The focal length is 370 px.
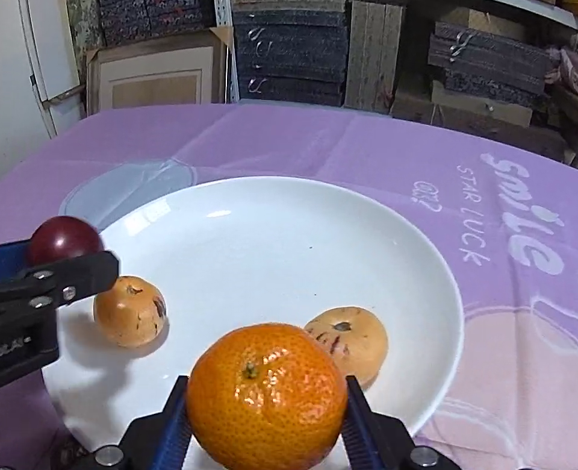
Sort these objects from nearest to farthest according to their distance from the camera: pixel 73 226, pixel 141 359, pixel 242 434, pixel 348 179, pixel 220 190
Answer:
pixel 242 434, pixel 73 226, pixel 141 359, pixel 220 190, pixel 348 179

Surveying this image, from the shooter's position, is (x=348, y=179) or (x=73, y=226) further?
(x=348, y=179)

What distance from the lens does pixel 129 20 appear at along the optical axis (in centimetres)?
126.8

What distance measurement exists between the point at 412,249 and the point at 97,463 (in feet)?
0.759

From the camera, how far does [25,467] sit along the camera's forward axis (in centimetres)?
14.6

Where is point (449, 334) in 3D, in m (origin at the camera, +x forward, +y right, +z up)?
(0.183, 0.088, -0.051)

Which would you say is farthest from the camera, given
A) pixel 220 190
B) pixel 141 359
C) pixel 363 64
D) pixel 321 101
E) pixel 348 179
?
pixel 321 101

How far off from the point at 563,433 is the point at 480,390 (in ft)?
0.230

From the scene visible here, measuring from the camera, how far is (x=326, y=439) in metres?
0.088

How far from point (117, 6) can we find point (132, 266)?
5.021ft

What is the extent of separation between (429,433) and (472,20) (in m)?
1.216

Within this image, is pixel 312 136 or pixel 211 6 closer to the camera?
pixel 312 136

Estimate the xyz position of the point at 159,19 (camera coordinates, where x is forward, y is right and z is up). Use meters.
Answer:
(1.244, -0.493, 0.891)

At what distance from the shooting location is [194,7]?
1187mm

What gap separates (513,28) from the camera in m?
0.962

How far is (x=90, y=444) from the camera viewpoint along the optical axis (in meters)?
0.126

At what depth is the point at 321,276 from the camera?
0.262 meters

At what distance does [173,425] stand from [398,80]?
1333 mm

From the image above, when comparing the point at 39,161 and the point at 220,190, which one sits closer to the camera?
the point at 220,190

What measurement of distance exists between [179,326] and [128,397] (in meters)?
0.061

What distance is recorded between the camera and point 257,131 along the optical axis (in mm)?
505

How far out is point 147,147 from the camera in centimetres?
48.6

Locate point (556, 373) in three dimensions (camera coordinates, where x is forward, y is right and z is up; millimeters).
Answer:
(197, 192, -88)
